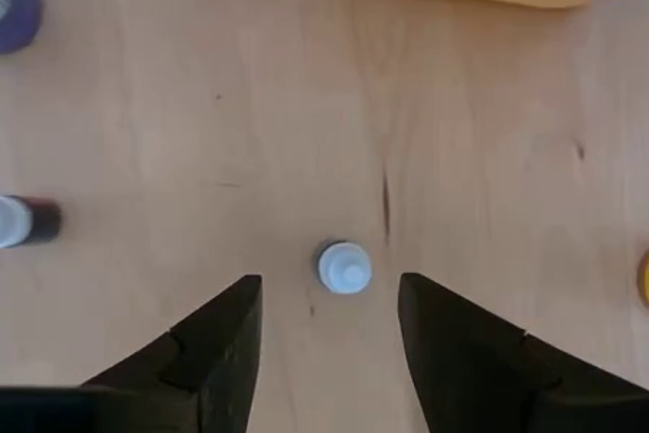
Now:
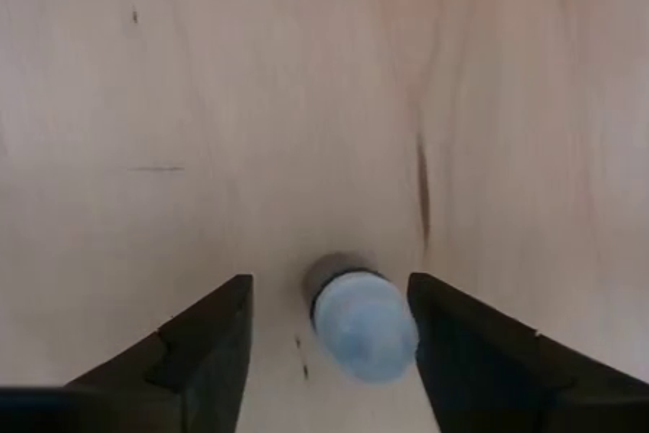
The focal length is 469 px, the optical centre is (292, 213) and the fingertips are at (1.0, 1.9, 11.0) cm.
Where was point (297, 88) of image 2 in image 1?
[312, 140]
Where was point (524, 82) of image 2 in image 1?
[448, 141]
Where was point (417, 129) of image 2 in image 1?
[382, 167]
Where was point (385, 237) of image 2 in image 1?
[362, 230]
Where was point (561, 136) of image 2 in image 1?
[471, 173]
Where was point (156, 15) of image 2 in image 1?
[231, 95]
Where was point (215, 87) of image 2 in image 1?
[263, 137]
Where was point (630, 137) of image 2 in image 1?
[513, 176]
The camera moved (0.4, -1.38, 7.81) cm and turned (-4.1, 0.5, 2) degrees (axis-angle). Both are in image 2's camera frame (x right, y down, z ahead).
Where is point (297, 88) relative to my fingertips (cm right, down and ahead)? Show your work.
In image 1: (312, 140)
Lens distortion: small
With the camera's turn undone = (312, 140) rotated by (4.1, -0.5, -2) degrees = (305, 105)
Disparity in y = 105 − 88 = 17 px
Pixels from centre = 105 − 213 = -108 px
Depth = (focal length × move down − pixels from centre × move ahead) / disparity = (469 × (-1.38) − (-108) × 7.81) / 17 = (-647.22 − (-843.48)) / 17 = 196.26 / 17 = 11.5 cm
Right of the camera = (x − centre x) × depth / focal length = (297 − 292) × 11.5 / 469 = 0.1 cm
Down from the camera = (y − centre y) × depth / focal length = (88 − 213) × 11.5 / 469 = -3.1 cm
From the fingertips = (right, down, depth) − fingertips = (0.1, -3.1, 11.5) − (1.0, 1.9, 11.0) = (-0.9, -5.0, 0.5) cm
Would the fingertips close on that exact spot? no
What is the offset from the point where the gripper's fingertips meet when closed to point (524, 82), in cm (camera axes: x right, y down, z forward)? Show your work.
In image 1: (448, 141)
Lens distortion: small
With the camera's turn undone = (448, 141) rotated by (4.1, -0.5, -2) degrees = (442, 101)
Disparity in x = 442 − 524 = -82 px
Pixels from centre = 442 − 292 = 150 px
Depth = (focal length × move right − pixels from centre × move ahead) / disparity = (469 × 0.4 − 150 × 7.81) / (-82) = (187.6 − 1171.5) / (-82) = -983.9 / (-82) = 12.0 cm
Right of the camera = (x − centre x) × depth / focal length = (524 − 292) × 12.0 / 469 = 5.9 cm
Down from the camera = (y − centre y) × depth / focal length = (82 − 213) × 12.0 / 469 = -3.4 cm
From the fingertips = (right, down, depth) − fingertips = (5.9, -3.4, 12.0) − (1.0, 1.9, 11.0) = (4.9, -5.3, 1.0) cm
Would the fingertips close on that exact spot? no
